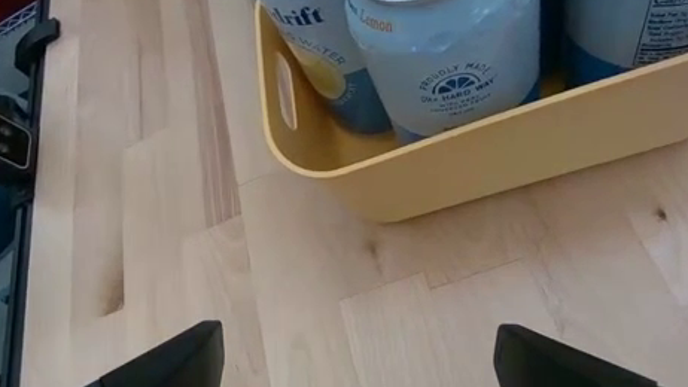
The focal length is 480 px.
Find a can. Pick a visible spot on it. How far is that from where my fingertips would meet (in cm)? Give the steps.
Where the fingertips would meet: at (361, 336), depth ≈ 10.9 cm
Can: at (444, 34), depth ≈ 14.9 cm
Ahead = object depth − fingertip depth = 14.9 − 10.9 = 4.0 cm
Right of the fingertips ≈ 3.0 cm
Down from the fingertips ≈ -8.6 cm
Distance = √(ahead² + right² + down²) = √(4.0² + 3.0² + (-8.6)²) = 9.9 cm
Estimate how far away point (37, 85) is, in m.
0.46
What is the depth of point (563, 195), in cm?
23.0
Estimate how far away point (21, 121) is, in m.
0.42
